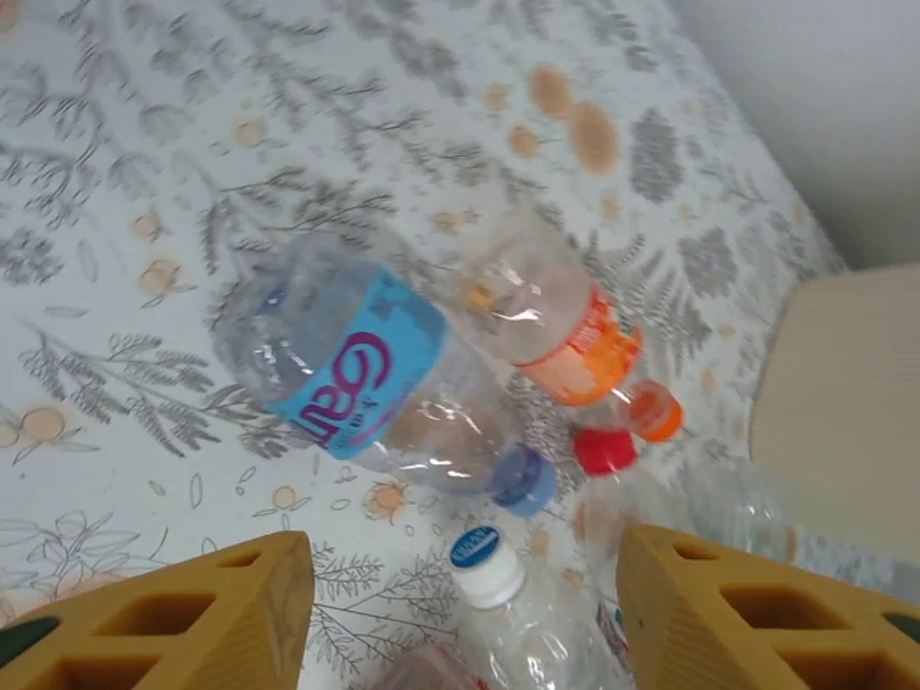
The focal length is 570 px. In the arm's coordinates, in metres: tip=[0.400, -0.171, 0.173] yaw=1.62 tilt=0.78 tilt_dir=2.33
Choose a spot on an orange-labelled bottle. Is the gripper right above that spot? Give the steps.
Orange-labelled bottle: at (575, 338)
Where the gripper would land: (226, 449)
Gap right in the image ≈ 0.133 m
Gap up in the image ≈ 0.041 m
Image right, in the arm's axes = (cos(yaw), sin(yaw)) = (cos(1.62), sin(1.62)) = (-0.049, 0.999)
Image up, in the arm's axes = (-sin(yaw), cos(yaw)) = (-0.999, -0.049)
Move = gap right × image right + gap up × image up = 0.133 × (-0.049, 0.999) + 0.041 × (-0.999, -0.049) = (-0.047, 0.131) m
New position = tip + move = (0.400, -0.171) + (-0.047, 0.131) = (0.353, -0.040) m
Distance to move = √((-0.047)² + 0.131²) = 0.139 m
Lined up (within 0.02 m)? 0.139 ≥ 0.02, so no
